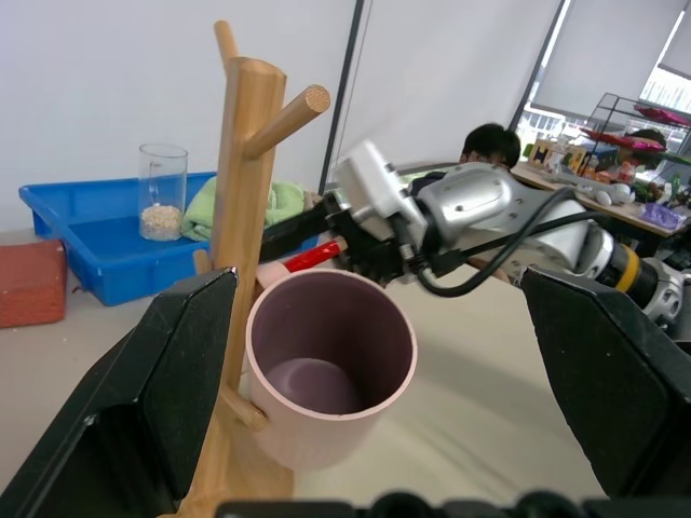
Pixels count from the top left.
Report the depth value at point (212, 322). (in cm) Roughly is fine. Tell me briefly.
About 9 centimetres.

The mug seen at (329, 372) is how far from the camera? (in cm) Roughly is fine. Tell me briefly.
That's 28 centimetres.

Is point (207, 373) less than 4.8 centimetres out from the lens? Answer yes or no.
No

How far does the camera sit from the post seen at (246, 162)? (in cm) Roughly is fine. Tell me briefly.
Looks like 19 centimetres.

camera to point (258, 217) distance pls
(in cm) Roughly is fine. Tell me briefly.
I'd estimate 20 centimetres.

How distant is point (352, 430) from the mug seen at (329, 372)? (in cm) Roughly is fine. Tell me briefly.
8 centimetres

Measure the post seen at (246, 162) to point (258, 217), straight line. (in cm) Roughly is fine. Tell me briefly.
Approximately 3 centimetres.

